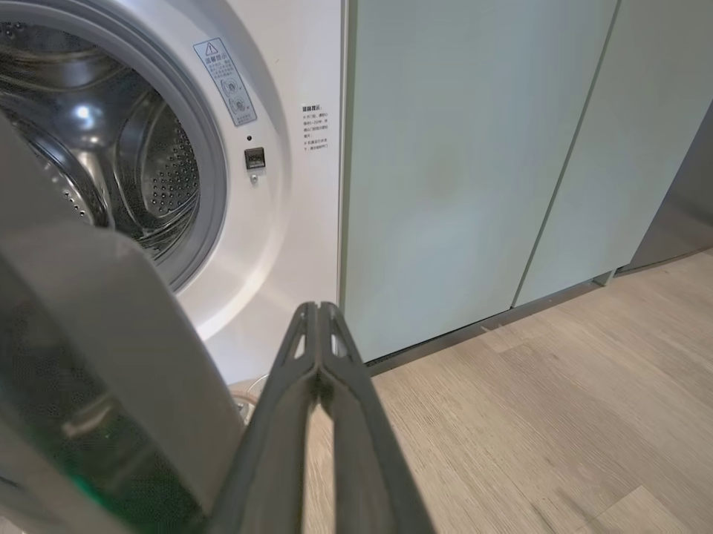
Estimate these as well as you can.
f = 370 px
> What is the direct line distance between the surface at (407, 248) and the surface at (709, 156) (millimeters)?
895 millimeters
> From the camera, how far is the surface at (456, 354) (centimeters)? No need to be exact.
83 centimeters
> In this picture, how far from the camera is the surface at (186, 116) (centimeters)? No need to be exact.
33 centimeters
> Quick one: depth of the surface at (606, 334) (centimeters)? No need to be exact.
91 centimeters
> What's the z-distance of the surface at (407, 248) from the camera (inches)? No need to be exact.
22 inches
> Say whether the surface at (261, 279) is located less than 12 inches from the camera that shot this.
No
